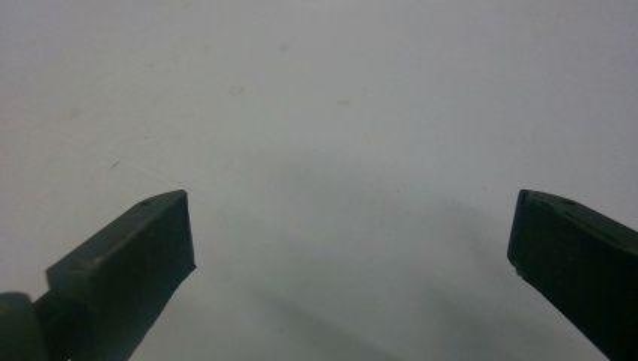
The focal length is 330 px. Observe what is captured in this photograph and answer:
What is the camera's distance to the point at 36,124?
0.571 feet

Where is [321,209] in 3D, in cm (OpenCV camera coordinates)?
(0.1, 1.2, 13.6)

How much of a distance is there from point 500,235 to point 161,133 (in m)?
0.16

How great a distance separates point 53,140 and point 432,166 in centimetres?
18.8

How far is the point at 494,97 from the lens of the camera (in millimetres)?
164

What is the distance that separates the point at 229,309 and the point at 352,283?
45mm

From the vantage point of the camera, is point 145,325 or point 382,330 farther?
point 382,330

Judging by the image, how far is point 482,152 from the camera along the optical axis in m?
0.15

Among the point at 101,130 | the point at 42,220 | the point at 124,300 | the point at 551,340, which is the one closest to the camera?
the point at 124,300

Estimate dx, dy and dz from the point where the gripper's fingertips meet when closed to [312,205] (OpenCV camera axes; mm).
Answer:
(-11, 4, 25)

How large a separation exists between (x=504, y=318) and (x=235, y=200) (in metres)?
0.11

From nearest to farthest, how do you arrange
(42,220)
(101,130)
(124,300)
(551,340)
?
(124,300), (551,340), (42,220), (101,130)

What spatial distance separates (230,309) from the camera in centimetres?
11.7

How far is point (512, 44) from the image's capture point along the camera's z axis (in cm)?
18.5

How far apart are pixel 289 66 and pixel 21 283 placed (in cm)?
15.6

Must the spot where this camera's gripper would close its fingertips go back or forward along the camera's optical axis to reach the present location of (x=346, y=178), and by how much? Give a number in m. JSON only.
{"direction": "forward", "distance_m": 0.031}

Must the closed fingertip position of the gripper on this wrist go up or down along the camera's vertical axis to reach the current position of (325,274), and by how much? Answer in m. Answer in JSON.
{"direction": "down", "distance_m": 0.029}

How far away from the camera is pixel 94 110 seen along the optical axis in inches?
6.97

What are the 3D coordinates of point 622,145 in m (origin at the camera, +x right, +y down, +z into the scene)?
(0.135, -0.015, 0.144)

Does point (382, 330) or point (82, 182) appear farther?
point (82, 182)

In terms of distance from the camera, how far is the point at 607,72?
0.17 m

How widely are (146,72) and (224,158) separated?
0.285 feet

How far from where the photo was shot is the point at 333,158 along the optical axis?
0.15 m

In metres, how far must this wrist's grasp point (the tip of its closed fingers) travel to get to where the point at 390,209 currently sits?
0.03

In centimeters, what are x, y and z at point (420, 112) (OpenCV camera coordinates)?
(5.1, -3.4, 16.2)

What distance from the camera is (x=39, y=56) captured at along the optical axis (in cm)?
20.7
